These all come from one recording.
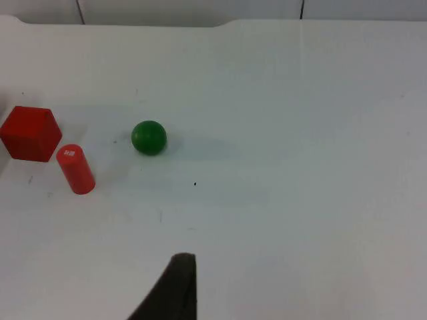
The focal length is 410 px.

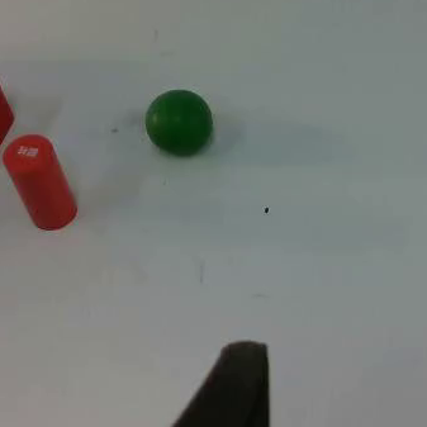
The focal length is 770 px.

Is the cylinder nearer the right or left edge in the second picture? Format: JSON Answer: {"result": "left"}
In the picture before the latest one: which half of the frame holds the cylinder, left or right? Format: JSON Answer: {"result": "left"}
